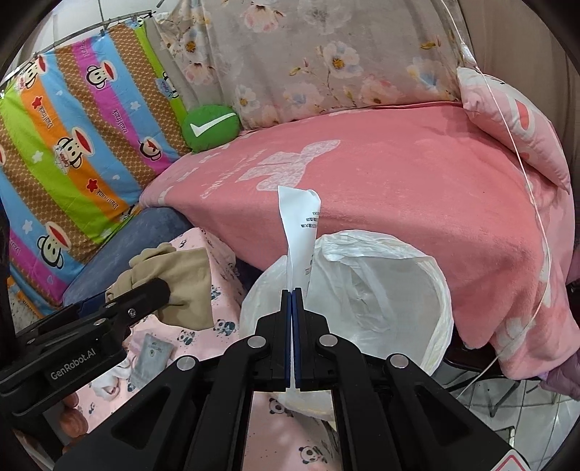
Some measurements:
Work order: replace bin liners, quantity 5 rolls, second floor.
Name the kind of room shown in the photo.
A bedroom
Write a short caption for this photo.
A robotic gripper holds a thin white item above a bin lined with a white bag in a bedroom.
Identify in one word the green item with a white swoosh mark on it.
Cushion
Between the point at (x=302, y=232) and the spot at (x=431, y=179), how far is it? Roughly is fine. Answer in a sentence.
The 3D distance between the spot at (x=431, y=179) and the point at (x=302, y=232) comes to 30 cm.
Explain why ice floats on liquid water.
Ice floats because it is less dense than liquid water.
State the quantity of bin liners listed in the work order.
The work order lists 5 rolls of bin liners.
